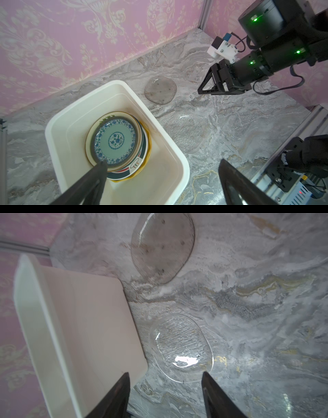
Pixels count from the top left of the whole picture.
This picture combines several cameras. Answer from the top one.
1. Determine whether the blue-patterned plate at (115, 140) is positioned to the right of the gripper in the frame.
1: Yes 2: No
2
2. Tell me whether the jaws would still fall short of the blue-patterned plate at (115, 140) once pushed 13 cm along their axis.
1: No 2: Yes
2
